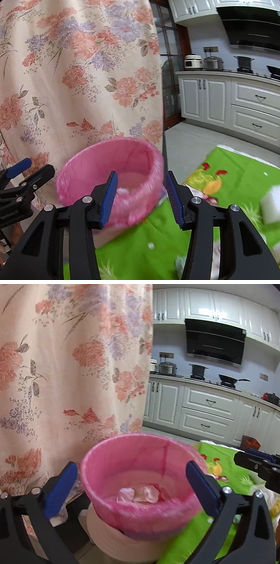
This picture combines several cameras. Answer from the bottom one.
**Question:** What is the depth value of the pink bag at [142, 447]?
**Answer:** 0.358 m

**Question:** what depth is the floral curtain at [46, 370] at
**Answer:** 0.204 m

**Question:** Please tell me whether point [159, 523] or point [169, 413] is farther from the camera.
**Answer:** point [169, 413]

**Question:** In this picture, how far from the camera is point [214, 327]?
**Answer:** 1.255 m

